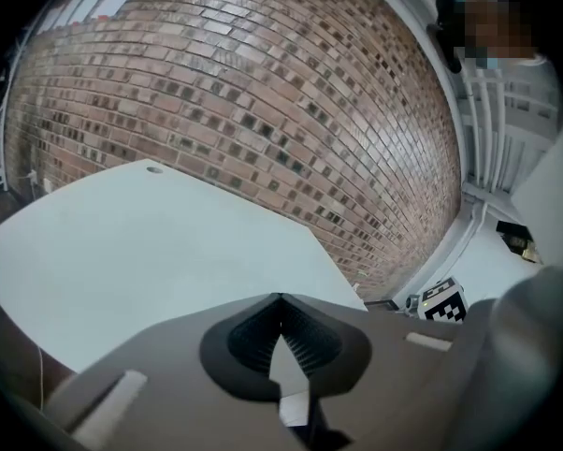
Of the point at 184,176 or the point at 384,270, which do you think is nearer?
the point at 184,176

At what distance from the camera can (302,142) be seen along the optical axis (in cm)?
53.7

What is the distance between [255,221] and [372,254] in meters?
1.135

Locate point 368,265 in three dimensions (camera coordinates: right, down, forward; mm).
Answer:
(811, 374, 1185)

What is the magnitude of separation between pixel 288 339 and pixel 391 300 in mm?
3472

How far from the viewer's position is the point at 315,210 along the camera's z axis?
0.727 meters

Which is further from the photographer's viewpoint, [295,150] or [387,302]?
[387,302]

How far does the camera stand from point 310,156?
578 mm

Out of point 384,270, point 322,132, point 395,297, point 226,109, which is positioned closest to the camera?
point 226,109

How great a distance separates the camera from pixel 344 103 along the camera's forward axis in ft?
1.579

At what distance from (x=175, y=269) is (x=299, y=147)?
0.591 metres

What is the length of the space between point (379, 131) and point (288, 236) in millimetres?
736

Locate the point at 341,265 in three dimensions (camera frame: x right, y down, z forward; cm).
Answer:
(47.6, 31.4, 104.6)

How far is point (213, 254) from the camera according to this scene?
0.818ft

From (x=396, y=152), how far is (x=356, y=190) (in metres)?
0.386

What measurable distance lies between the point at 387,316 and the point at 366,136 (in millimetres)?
814

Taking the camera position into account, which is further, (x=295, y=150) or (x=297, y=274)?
(x=295, y=150)

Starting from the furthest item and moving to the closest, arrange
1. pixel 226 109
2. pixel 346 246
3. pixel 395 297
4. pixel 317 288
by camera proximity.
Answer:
pixel 395 297 > pixel 346 246 > pixel 226 109 > pixel 317 288

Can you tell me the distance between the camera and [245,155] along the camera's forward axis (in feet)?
1.674

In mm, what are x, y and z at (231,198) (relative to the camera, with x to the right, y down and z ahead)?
(-191, -102, 515)

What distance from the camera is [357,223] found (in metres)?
0.860

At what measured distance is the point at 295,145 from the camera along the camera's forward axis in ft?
1.761

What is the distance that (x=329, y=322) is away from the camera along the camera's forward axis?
0.064m
